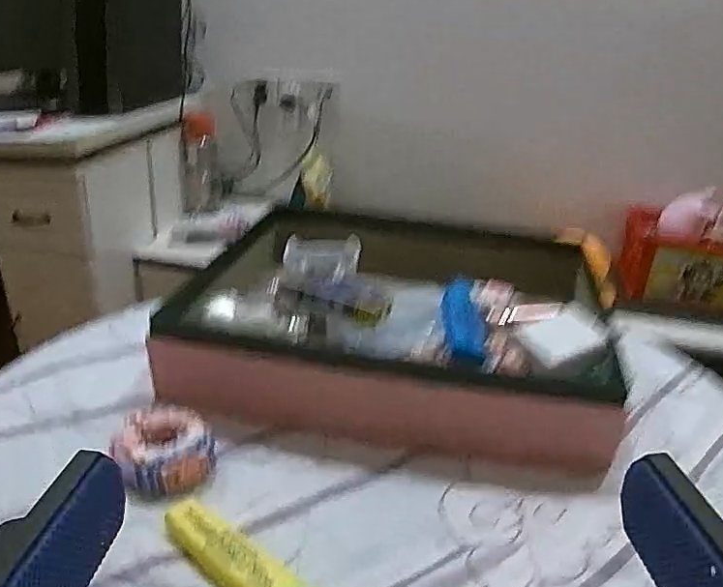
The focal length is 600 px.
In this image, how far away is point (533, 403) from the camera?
299 millimetres

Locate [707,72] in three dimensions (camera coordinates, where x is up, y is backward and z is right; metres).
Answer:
(0.516, -1.152, 0.805)

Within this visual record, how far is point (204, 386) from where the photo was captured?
342mm

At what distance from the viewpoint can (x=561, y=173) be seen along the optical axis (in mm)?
1341

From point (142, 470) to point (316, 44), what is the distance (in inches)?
50.48

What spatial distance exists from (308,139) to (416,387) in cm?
122.4

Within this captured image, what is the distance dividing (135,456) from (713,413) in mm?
359

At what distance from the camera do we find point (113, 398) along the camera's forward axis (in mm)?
349

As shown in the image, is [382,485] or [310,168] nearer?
[382,485]

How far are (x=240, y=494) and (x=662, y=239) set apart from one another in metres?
1.12

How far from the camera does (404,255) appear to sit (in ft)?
1.70

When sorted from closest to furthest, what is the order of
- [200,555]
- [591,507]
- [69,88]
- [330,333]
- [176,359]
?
[200,555], [591,507], [176,359], [330,333], [69,88]

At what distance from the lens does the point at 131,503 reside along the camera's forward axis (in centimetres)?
27.2

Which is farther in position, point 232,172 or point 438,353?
point 232,172

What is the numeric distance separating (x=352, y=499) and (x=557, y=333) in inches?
5.85

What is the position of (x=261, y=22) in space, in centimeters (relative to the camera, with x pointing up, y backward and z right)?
(67.1, -136.1, -24.9)

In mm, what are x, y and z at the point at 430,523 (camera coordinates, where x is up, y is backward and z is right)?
(-112, -275, 33)

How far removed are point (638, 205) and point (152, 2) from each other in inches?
49.11

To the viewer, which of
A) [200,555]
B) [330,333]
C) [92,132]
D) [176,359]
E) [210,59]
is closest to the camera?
[200,555]

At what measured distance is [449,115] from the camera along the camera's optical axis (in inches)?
53.23

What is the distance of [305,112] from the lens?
141.8 cm

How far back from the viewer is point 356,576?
0.803 feet
